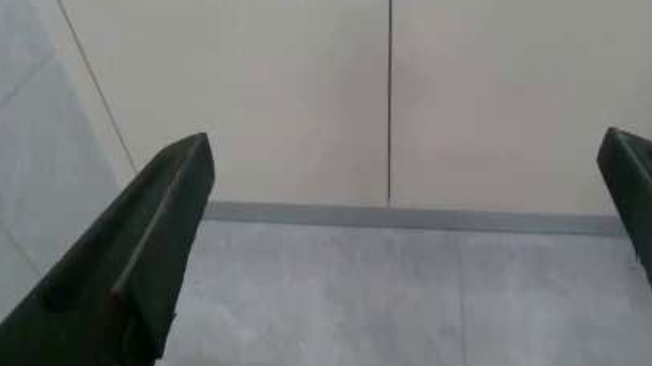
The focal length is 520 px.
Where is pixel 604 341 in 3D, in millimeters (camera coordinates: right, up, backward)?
(450, -255, -807)

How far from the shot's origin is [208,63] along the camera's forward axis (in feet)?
2.334

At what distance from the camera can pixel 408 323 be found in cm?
86.8

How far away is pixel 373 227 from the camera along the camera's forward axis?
3.355ft

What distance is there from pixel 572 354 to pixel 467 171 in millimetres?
334

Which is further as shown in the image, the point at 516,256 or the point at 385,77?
the point at 516,256

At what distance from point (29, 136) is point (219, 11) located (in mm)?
284

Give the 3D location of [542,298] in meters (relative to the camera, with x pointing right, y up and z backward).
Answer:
(0.375, -0.199, -0.877)

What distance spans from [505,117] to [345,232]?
41.8cm

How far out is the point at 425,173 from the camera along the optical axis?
82.2 cm

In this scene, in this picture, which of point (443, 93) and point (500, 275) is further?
point (500, 275)

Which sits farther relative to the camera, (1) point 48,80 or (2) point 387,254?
(2) point 387,254

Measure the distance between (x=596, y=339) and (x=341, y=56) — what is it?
1.982 feet

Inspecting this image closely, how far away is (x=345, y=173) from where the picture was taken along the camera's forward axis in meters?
0.840

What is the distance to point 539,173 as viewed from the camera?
79.3 centimetres

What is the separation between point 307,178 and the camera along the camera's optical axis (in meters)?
0.858

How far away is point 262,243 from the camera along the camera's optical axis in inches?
40.03

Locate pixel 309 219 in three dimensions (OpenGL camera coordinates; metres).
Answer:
(-0.031, -0.070, -1.031)

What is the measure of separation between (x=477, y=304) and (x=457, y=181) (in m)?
0.222

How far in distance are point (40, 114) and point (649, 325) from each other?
0.961 m

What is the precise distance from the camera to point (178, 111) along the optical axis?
2.558ft
